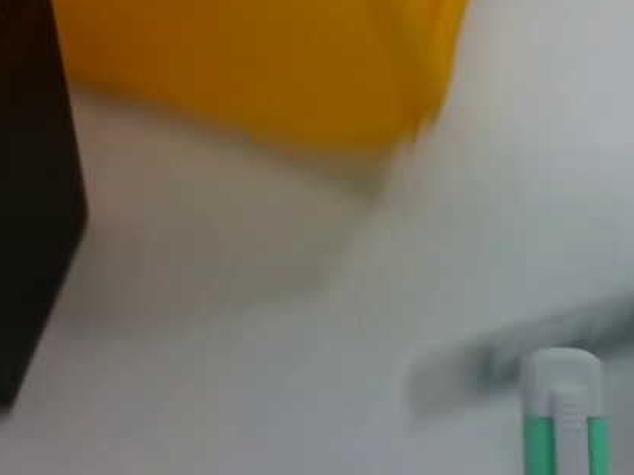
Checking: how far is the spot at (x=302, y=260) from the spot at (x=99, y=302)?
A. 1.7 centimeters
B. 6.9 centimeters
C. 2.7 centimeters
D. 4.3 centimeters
B. 6.9 centimeters
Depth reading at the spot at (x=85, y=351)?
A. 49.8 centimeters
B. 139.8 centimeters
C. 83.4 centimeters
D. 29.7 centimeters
D. 29.7 centimeters
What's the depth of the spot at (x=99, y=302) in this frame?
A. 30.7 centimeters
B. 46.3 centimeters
A. 30.7 centimeters
